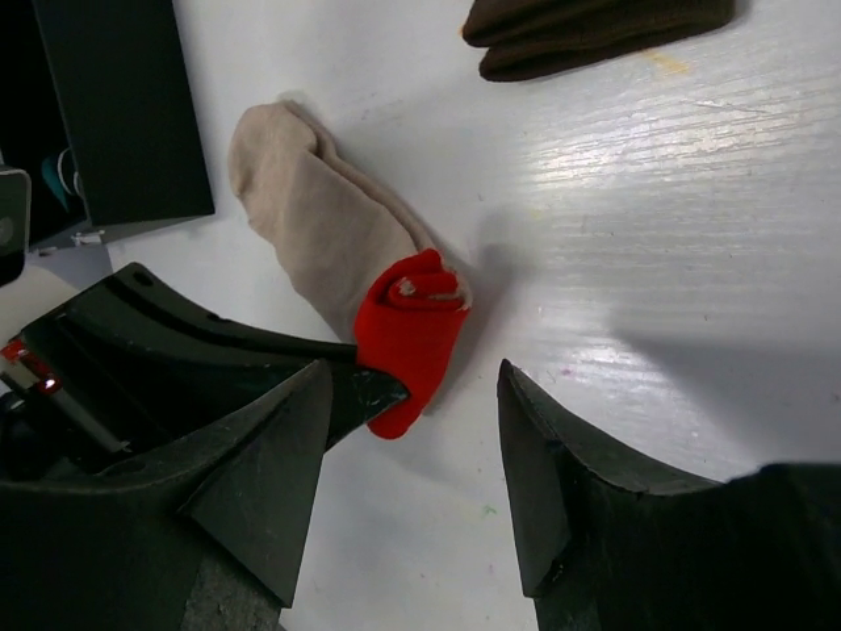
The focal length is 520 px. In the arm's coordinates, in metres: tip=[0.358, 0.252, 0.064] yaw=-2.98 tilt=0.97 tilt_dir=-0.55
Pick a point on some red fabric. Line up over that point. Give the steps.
Red fabric: pixel (408, 334)
Spot straight below the gripper: (527, 334)
Gap right in the image: about -0.028 m
Gap up in the image: about 0.000 m
Image right, in the arm's axes = (cos(yaw), sin(yaw)) = (cos(-2.98), sin(-2.98)) = (-0.987, -0.161)
Image up, in the arm's axes = (-sin(yaw), cos(yaw)) = (0.161, -0.987)
Move = gap right * image right + gap up * image up = -0.028 * (-0.987, -0.161) + 0.000 * (0.161, -0.987) = (0.028, 0.005) m
Goal = tip + move = (0.358, 0.252) + (0.028, 0.005) = (0.386, 0.257) m
Length of the move = sqrt(0.028^2 + 0.005^2) = 0.028 m
Lined up before moving (within 0.02 m)? 0.028 >= 0.02, so no
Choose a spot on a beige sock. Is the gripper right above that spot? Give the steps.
Beige sock: pixel (337, 229)
Spot straight below the gripper: (527, 334)
Gap right in the image: about -0.102 m
Gap up in the image: about 0.028 m
Image right, in the arm's axes = (cos(yaw), sin(yaw)) = (cos(-2.98), sin(-2.98)) = (-0.987, -0.161)
Image up, in the arm's axes = (-sin(yaw), cos(yaw)) = (0.161, -0.987)
Move = gap right * image right + gap up * image up = -0.102 * (-0.987, -0.161) + 0.028 * (0.161, -0.987) = (0.105, -0.011) m
Goal = tip + move = (0.358, 0.252) + (0.105, -0.011) = (0.463, 0.241) m
Length of the move = sqrt(0.105^2 + (-0.011)^2) = 0.106 m
Lined up (within 0.02 m)? 0.106 >= 0.02, so no
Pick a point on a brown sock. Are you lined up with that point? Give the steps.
Brown sock: pixel (556, 40)
Spot straight below the gripper: (527, 334)
Gap right in the image: about 0.014 m
Gap up in the image: about 0.091 m
Image right, in the arm's axes = (cos(yaw), sin(yaw)) = (cos(-2.98), sin(-2.98)) = (-0.987, -0.161)
Image up, in the arm's axes = (-sin(yaw), cos(yaw)) = (0.161, -0.987)
Move = gap right * image right + gap up * image up = 0.014 * (-0.987, -0.161) + 0.091 * (0.161, -0.987) = (0.001, -0.092) m
Goal = tip + move = (0.358, 0.252) + (0.001, -0.092) = (0.359, 0.160) m
Length of the move = sqrt(0.001^2 + (-0.092)^2) = 0.092 m
Lined up (within 0.02 m)? 0.092 >= 0.02, so no
